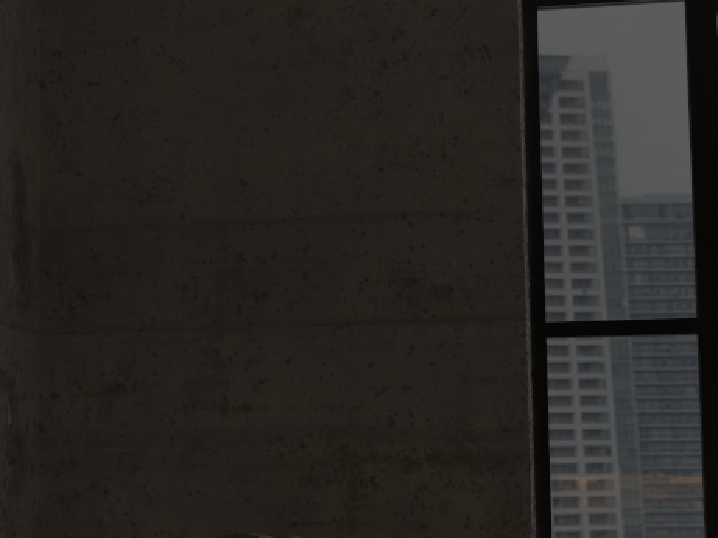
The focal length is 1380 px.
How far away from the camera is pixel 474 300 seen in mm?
2528

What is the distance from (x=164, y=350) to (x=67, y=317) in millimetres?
201

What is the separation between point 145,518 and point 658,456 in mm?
947

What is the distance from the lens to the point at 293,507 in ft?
8.22

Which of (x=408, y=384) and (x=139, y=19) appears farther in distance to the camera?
(x=139, y=19)

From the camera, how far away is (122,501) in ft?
8.35

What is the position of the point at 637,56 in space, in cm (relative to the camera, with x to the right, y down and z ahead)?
(52, -39, 264)

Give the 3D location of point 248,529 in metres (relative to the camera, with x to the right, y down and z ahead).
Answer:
(-0.20, 0.48, 2.51)

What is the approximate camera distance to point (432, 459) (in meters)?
2.49

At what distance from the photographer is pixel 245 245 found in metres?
2.59

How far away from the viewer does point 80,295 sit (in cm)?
261

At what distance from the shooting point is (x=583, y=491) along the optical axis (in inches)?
99.4

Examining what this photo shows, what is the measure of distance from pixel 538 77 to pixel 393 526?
875 mm

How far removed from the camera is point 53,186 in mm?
2654

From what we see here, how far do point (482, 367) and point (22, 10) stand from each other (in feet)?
3.59

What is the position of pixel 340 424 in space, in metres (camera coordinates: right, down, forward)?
(-0.03, 0.29, 2.52)

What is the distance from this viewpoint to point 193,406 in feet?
8.39

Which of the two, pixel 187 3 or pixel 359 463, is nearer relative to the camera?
pixel 359 463

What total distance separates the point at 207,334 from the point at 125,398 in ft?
0.65

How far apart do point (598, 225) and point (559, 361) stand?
0.86 feet

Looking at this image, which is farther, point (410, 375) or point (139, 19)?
point (139, 19)
